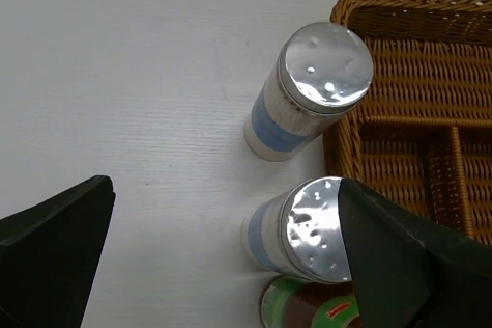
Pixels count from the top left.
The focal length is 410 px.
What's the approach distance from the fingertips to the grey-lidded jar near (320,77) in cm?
10.1
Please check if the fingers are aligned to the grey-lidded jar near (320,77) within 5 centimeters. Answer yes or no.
No.
